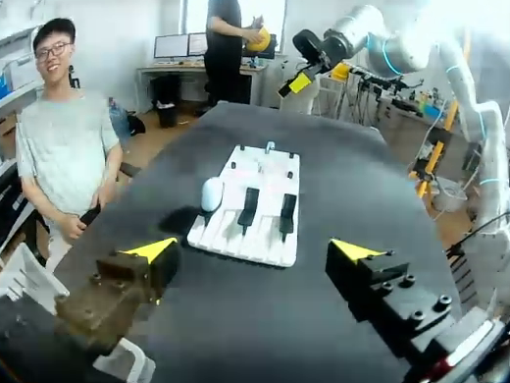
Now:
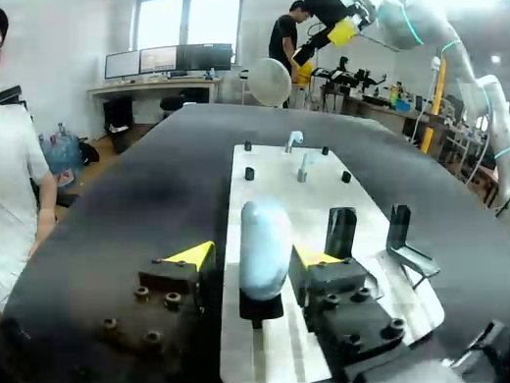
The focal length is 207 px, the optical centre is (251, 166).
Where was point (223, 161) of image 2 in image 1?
[225, 155]
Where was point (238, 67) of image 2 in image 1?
[282, 56]
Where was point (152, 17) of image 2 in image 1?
[200, 2]
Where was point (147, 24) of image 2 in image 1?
[195, 9]
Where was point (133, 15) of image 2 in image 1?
[182, 0]
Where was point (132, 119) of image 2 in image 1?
[179, 96]
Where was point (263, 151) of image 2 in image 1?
[250, 151]
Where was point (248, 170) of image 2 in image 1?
[232, 164]
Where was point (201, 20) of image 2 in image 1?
[248, 8]
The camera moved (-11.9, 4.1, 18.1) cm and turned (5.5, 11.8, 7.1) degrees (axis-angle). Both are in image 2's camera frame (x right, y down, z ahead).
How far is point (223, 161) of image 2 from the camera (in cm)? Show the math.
Match in image 1: (225, 155)
Lens distortion: small
With the camera's turn undone = (225, 155) rotated by (-5.5, -11.8, -7.1) degrees = (180, 181)
Disparity in x = 180 - 223 = -43 px
Pixels from centre = 180 - 251 = -71 px
Depth = (focal length × move right - pixels from centre × move ahead) / disparity = (207 × (-11.9) - (-71) × 18.1) / (-43) = (-2463.3 - (-1285.1)) / (-43) = -1178.2 / (-43) = 27.4 cm
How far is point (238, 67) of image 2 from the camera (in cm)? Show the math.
Match in image 1: (282, 56)
Lens distortion: too large to triangulate
Depth ≈ 248.6 cm
